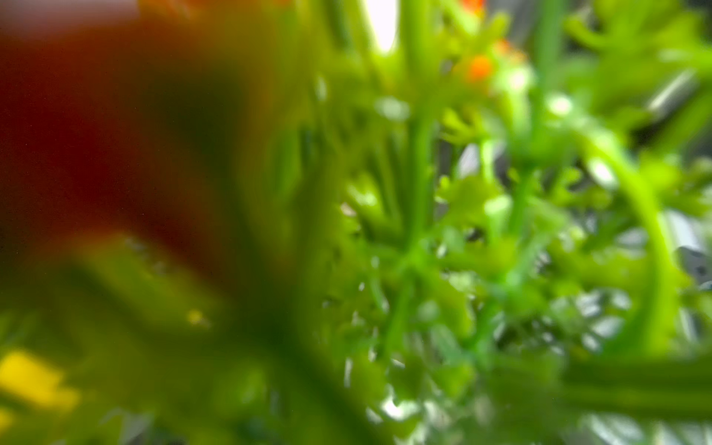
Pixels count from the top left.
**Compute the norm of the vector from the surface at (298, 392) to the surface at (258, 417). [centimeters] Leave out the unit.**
1.4

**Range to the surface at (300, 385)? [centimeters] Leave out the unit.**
4.3

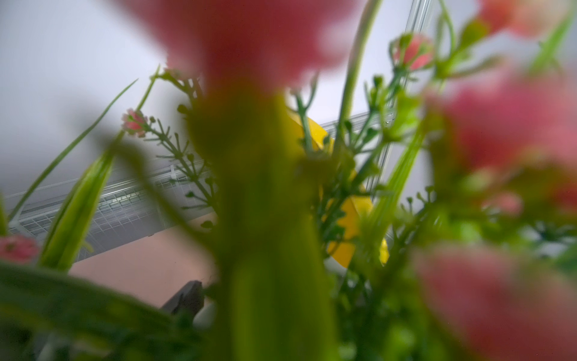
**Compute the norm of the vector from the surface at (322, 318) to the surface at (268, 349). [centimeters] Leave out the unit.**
1.7

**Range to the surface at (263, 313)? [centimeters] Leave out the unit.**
5.9

